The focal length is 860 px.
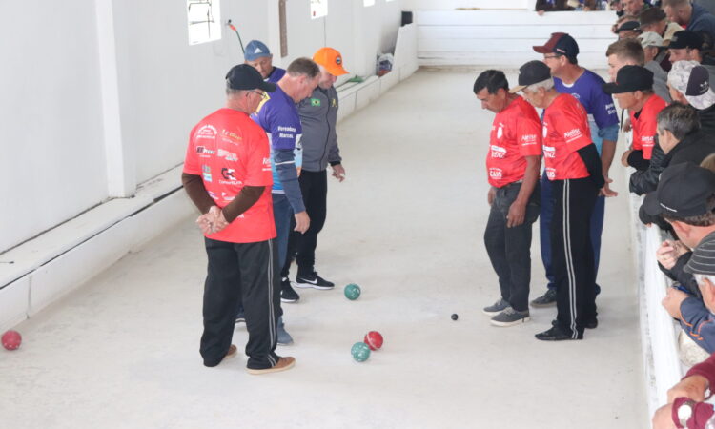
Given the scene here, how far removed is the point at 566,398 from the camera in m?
4.12

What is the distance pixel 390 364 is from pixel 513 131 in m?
1.40

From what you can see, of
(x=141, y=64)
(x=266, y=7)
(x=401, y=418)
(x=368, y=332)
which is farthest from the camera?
(x=266, y=7)

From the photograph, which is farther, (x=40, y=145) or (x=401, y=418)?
(x=40, y=145)

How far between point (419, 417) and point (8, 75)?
3.16m

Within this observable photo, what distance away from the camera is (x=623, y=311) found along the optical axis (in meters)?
5.16

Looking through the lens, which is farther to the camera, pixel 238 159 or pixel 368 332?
pixel 368 332

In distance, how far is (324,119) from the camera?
5293 millimetres

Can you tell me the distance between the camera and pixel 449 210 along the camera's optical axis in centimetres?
745

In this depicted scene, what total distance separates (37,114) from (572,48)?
3328 mm

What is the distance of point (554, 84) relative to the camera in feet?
16.4

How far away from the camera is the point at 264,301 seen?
423cm

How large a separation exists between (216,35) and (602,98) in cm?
442

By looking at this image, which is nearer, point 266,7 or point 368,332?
point 368,332

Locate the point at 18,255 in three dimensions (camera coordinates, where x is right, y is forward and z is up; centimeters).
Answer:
(-207, 523, -25)

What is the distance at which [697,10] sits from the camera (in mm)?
7699

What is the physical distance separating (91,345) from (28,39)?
6.46 ft

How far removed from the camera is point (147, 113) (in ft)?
22.8

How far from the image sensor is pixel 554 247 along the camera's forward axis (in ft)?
15.1

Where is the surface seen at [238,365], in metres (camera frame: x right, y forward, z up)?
(-0.62, 4.46, -0.79)

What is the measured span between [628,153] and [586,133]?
1.33 feet

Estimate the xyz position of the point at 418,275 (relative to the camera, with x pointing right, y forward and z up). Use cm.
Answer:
(42, 586, -41)

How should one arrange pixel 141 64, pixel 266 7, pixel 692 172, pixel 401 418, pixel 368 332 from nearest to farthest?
pixel 692 172 < pixel 401 418 < pixel 368 332 < pixel 141 64 < pixel 266 7
